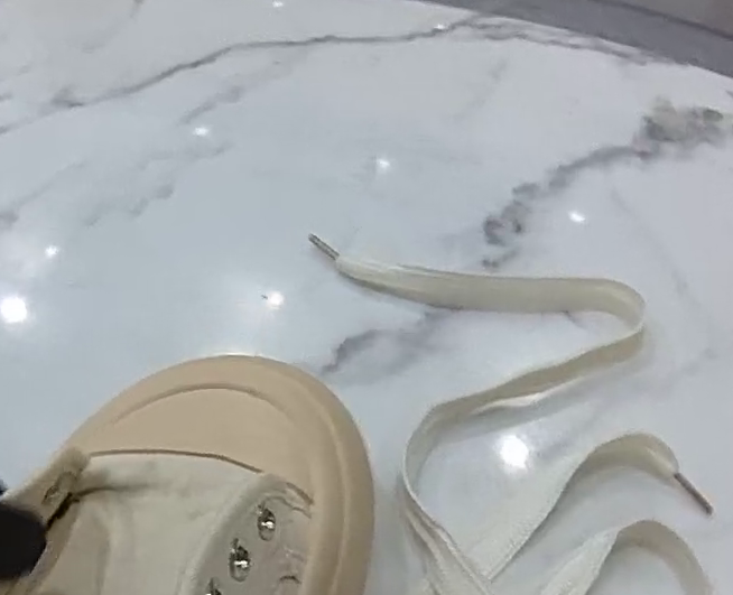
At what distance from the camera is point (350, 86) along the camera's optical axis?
45.4 cm

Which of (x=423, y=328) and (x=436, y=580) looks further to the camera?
(x=423, y=328)

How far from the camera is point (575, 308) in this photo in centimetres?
34.0

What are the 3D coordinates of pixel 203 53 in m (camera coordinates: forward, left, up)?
(0.484, 0.090, 0.149)

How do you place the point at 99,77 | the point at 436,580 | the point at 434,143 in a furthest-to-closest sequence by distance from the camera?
the point at 99,77 → the point at 434,143 → the point at 436,580

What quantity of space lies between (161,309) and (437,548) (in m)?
0.150

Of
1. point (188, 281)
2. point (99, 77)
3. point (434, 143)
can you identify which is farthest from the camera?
point (99, 77)

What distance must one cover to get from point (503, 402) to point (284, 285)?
102mm

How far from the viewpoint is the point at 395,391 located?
1.010 feet

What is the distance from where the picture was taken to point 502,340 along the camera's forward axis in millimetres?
326

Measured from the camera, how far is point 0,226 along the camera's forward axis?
0.376m

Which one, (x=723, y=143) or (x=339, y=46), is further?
(x=339, y=46)

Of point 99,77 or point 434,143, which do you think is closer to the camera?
point 434,143

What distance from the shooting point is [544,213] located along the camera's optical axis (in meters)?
0.382

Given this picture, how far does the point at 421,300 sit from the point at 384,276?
19 mm

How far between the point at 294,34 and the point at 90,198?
182 mm

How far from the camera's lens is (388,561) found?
25.7 centimetres

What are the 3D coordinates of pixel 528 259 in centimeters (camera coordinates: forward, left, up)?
(36.0, -7.0, 1.8)

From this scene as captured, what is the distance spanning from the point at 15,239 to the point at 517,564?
0.265m

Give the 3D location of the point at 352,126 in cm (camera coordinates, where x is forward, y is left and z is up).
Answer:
(42.6, 0.5, 8.8)

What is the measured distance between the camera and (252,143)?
1.362 feet

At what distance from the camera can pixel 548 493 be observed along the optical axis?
0.277m

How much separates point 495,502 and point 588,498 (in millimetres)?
34
